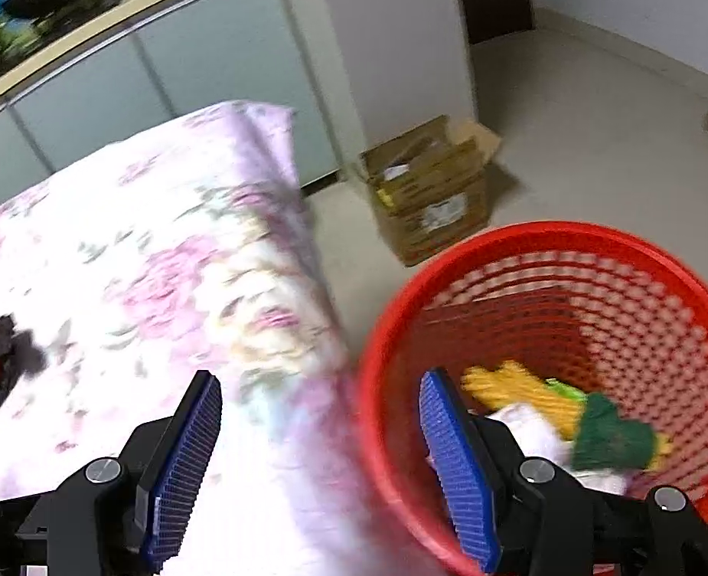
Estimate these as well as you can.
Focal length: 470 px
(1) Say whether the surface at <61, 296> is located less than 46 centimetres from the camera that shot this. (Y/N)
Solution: Y.
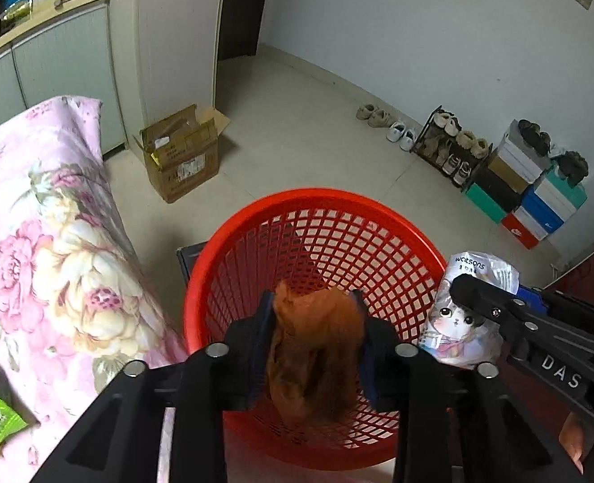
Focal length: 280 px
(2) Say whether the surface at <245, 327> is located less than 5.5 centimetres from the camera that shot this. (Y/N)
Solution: N.
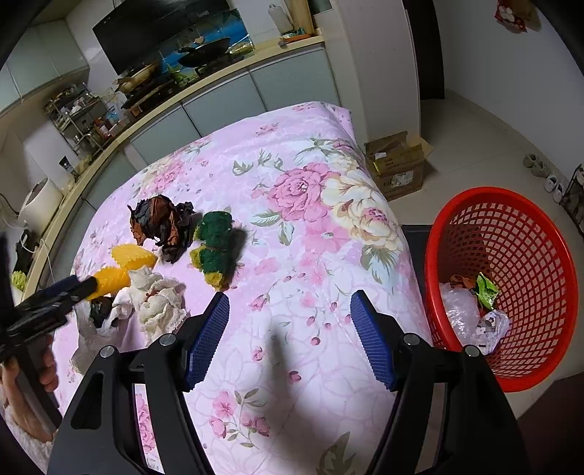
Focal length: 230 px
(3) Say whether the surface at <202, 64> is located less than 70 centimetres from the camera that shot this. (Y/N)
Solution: N.
